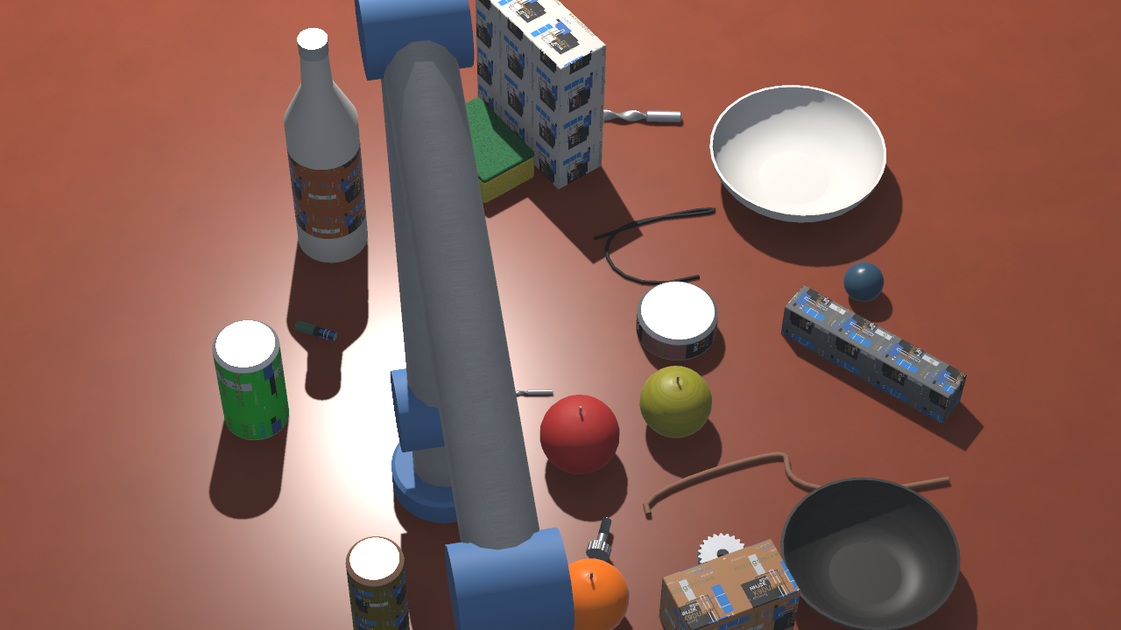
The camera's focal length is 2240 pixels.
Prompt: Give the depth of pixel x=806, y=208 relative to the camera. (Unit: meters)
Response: 2.47 m

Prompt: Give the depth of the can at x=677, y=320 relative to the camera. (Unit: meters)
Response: 2.33 m

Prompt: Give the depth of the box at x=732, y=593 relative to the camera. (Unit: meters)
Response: 2.08 m

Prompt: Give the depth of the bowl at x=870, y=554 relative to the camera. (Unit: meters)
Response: 2.19 m

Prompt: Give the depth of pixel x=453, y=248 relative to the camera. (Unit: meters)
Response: 1.75 m

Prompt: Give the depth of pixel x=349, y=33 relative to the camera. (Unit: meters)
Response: 2.63 m

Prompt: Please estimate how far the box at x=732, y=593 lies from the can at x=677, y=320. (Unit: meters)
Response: 0.36 m

